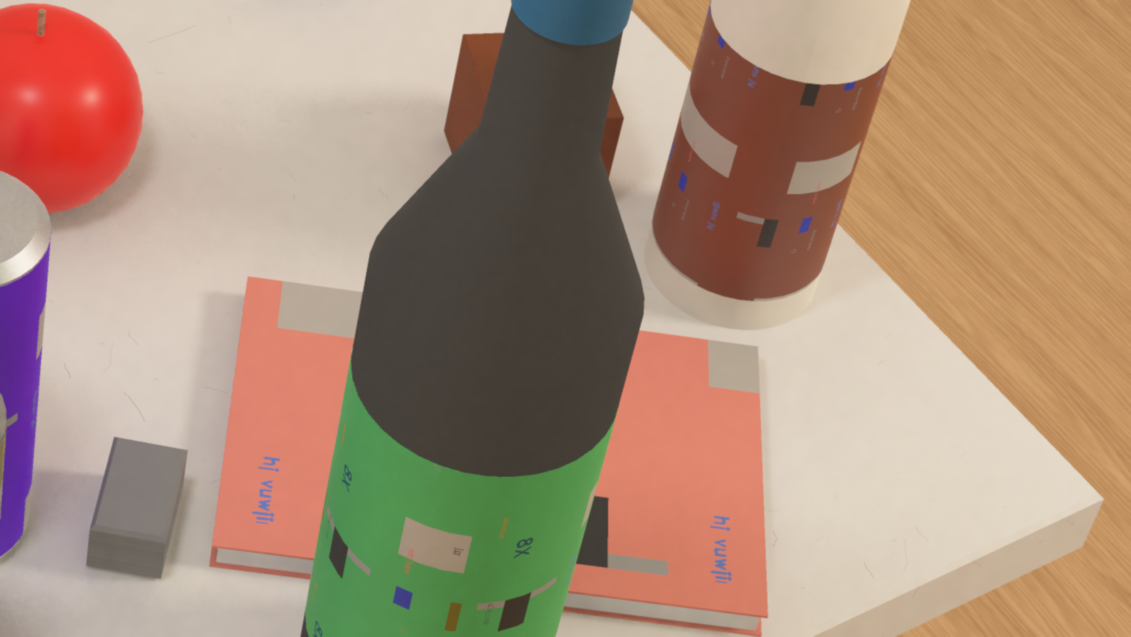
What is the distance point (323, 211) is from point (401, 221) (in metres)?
0.29

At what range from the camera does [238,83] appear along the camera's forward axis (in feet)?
3.75

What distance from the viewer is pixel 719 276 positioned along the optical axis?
108.0cm

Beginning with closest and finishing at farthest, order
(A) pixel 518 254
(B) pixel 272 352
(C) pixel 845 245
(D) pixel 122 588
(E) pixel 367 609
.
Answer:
(A) pixel 518 254 → (E) pixel 367 609 → (D) pixel 122 588 → (B) pixel 272 352 → (C) pixel 845 245

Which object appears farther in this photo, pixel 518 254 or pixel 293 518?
pixel 293 518

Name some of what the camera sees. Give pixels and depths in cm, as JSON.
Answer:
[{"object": "block", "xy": [136, 508], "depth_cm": 96.2}]

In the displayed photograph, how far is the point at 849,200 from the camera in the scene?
2290 millimetres

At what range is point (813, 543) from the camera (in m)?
1.03

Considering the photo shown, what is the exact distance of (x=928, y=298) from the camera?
222.9 cm

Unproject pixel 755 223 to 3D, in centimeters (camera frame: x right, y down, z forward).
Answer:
(6.6, -3.3, 106.0)

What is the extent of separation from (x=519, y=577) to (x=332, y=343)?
20.5 centimetres

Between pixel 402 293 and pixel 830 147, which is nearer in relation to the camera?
pixel 402 293

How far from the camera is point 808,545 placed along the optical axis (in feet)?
3.38

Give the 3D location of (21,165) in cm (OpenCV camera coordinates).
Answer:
(-18.4, -5.2, 103.2)

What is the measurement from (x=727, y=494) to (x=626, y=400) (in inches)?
2.00

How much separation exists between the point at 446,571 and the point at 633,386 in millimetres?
215

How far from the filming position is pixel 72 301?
1049 millimetres

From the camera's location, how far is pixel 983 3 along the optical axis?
249.1 cm
